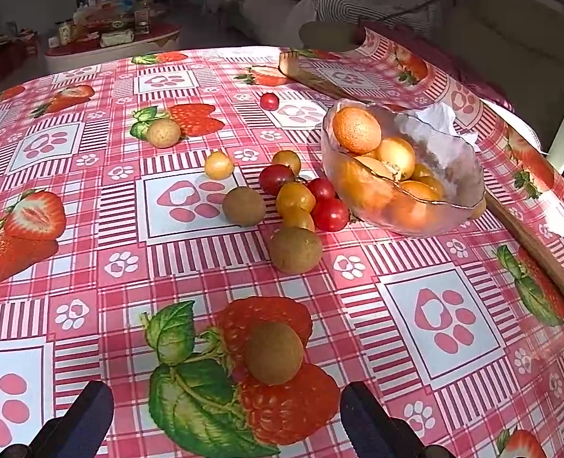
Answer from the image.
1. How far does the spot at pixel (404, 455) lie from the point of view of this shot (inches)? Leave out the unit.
2.6
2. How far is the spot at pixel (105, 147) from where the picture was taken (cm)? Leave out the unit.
25.7
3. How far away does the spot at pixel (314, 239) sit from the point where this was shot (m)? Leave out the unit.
0.175
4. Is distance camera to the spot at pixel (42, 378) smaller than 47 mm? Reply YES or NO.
NO
